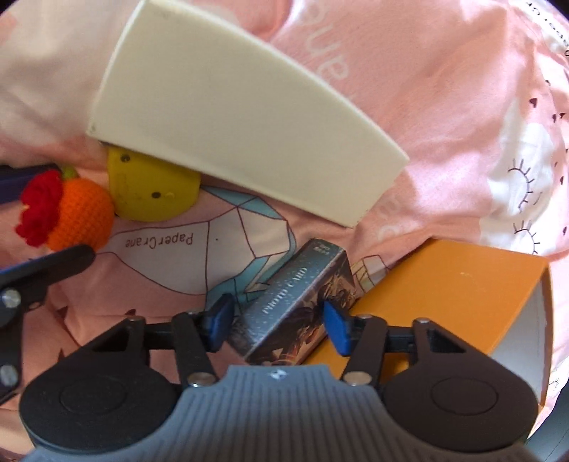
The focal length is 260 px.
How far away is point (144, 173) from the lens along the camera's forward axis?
0.113 meters

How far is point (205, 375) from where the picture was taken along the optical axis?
0.057m

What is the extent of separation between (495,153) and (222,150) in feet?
0.698

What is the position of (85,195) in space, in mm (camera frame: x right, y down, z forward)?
(-88, -20, 97)

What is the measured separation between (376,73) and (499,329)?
148 mm

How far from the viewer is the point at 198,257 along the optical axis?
0.514ft

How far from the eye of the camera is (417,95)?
13.6cm

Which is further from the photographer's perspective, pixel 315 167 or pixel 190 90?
pixel 315 167

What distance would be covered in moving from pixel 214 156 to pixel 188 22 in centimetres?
5.7

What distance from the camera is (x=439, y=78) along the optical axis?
13.1 centimetres

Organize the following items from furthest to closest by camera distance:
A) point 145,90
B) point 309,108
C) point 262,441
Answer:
point 309,108
point 145,90
point 262,441

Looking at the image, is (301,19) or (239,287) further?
(239,287)

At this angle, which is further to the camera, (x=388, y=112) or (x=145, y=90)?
(x=388, y=112)

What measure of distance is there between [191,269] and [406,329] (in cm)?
12.4

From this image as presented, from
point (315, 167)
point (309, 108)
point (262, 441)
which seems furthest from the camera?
point (315, 167)

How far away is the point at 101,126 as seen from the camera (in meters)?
0.077

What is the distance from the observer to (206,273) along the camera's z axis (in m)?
0.160

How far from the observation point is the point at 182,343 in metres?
0.076

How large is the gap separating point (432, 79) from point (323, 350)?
0.200m

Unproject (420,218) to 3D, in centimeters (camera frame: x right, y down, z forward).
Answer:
(9.9, -1.5, 17.1)

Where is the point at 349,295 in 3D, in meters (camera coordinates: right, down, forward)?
(0.047, 0.038, 0.175)

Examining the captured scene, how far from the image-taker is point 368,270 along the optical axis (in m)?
0.180

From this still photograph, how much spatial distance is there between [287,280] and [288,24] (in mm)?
137
